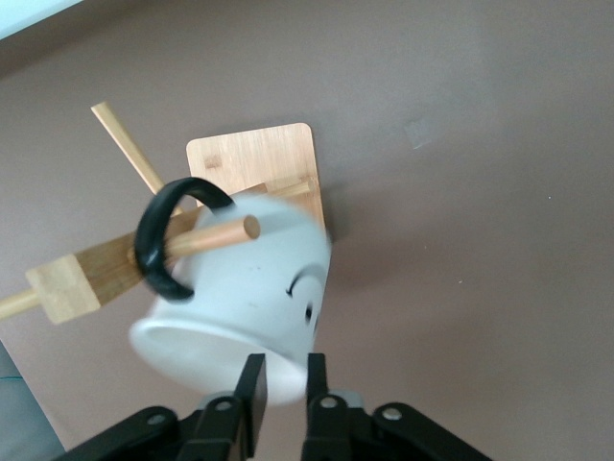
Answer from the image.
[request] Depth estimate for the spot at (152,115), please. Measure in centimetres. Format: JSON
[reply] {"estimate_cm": 47.1}
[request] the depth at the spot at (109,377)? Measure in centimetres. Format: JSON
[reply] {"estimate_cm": 56.8}
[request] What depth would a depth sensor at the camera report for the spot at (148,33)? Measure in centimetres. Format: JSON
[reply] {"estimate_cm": 44.8}
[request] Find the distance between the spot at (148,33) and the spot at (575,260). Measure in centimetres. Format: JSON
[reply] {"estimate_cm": 59.1}
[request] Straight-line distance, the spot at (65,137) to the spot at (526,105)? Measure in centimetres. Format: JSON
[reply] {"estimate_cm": 57.6}
